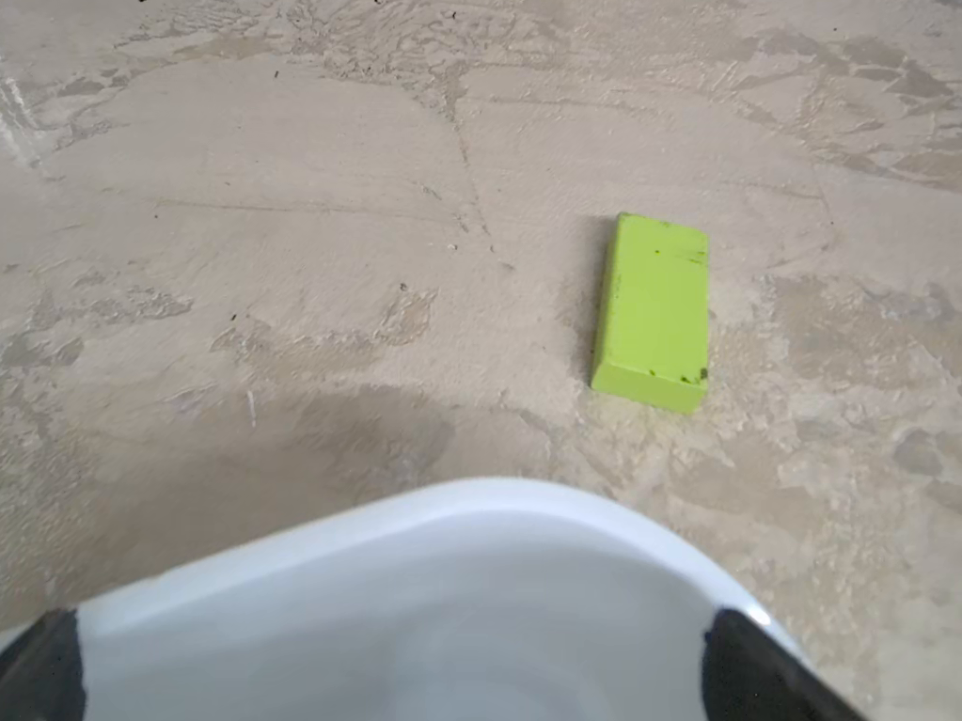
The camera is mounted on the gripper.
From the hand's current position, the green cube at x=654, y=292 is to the right.
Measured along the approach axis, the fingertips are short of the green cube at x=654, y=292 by 10.7 cm.
